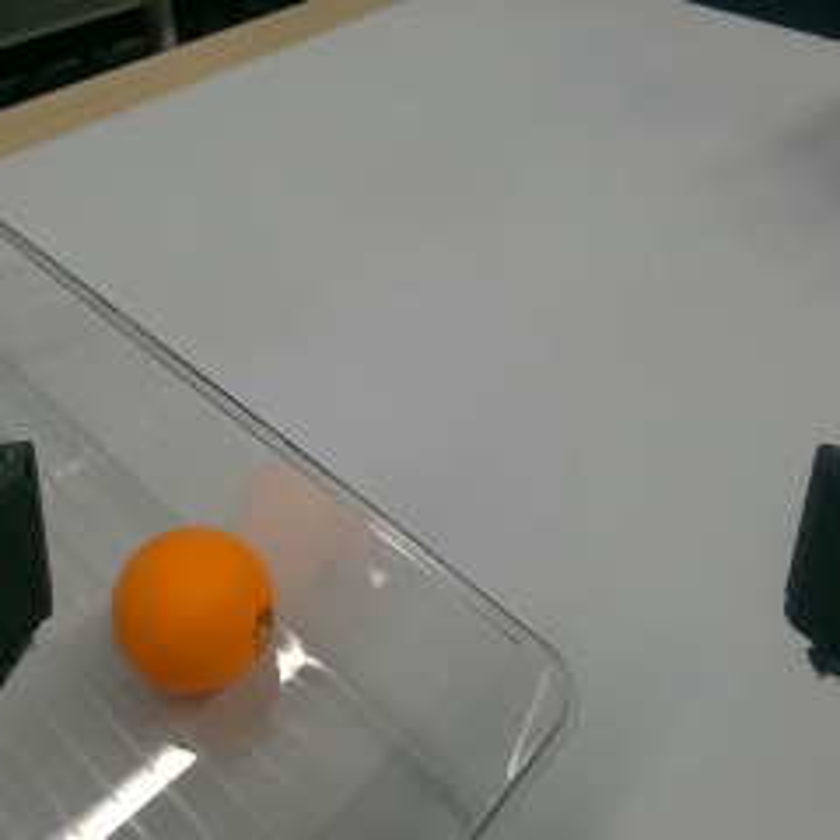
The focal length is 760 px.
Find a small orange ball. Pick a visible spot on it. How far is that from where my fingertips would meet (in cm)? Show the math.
Where the fingertips would meet: pixel (414, 470), depth ≈ 11.4 cm
Small orange ball: pixel (194, 589), depth ≈ 18.2 cm
Ahead = object depth − fingertip depth = 18.2 − 11.4 = 6.8 cm
Right of the fingertips ≈ -4.7 cm
Down from the fingertips ≈ 3.3 cm
Straight-line distance = √(ahead² + right² + down²) = √(6.8² + (-4.7)² + 3.3²) = 8.9 cm
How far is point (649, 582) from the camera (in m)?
0.233
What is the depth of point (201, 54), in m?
0.549
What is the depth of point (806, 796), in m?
0.191
